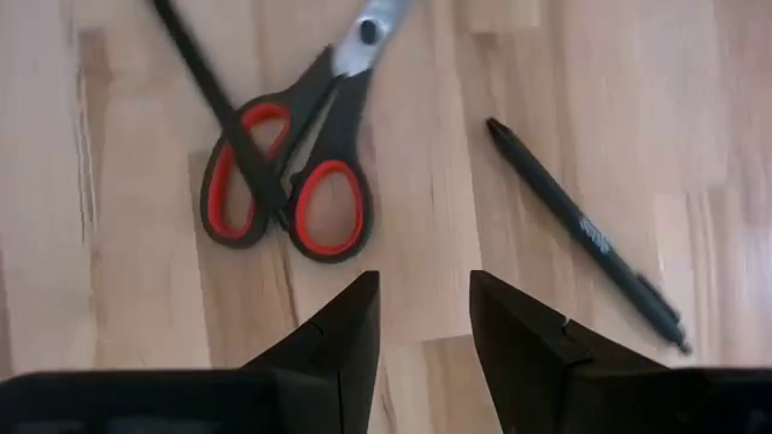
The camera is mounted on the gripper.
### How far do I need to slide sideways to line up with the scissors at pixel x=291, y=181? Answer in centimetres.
left by 5.8

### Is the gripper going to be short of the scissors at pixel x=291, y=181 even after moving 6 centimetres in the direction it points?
yes

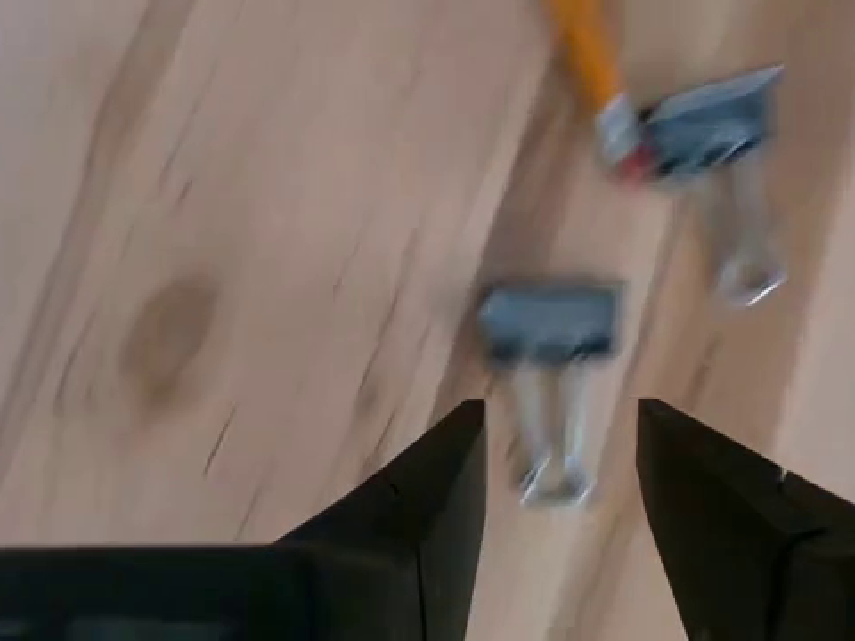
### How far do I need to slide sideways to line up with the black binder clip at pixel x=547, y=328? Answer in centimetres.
left by 0.3

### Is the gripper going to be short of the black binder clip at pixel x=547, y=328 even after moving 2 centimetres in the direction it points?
yes

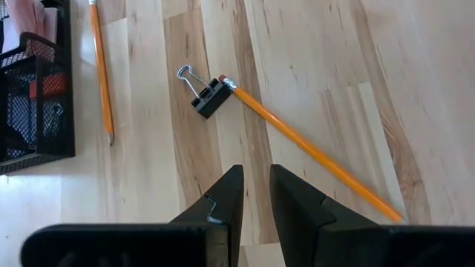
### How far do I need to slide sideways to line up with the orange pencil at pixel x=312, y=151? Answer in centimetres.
right by 4.8

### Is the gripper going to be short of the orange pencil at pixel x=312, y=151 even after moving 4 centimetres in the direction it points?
yes

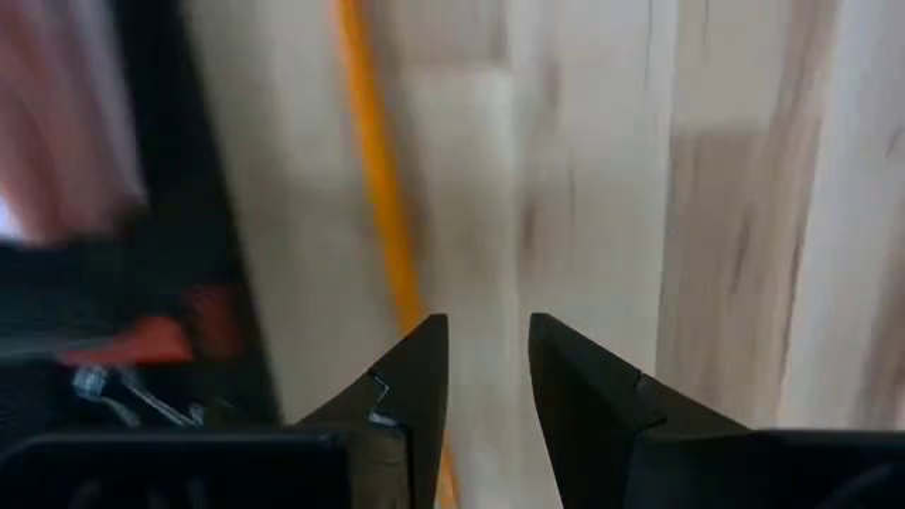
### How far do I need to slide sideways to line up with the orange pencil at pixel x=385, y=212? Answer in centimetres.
left by 3.0

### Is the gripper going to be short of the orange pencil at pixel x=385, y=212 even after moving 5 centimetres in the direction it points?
no

